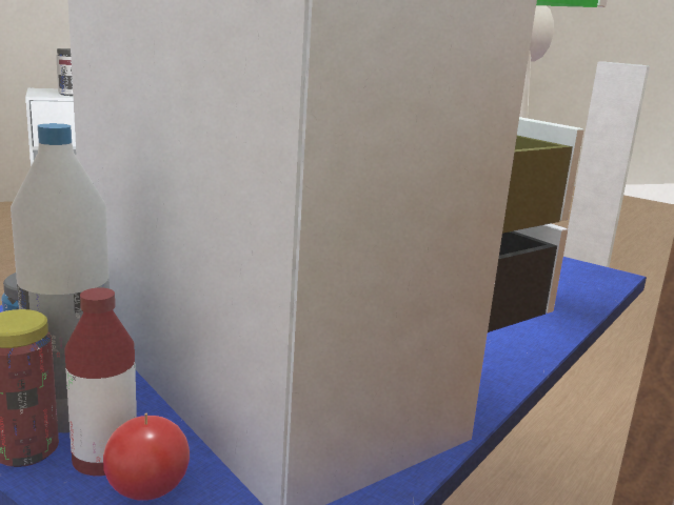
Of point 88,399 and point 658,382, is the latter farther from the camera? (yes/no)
no

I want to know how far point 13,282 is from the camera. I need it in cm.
79.0 cm

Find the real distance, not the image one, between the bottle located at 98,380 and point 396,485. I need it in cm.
29.9 cm

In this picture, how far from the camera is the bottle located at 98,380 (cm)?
62.6 cm

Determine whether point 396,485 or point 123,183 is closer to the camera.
point 396,485

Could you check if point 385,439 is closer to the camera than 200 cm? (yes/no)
yes

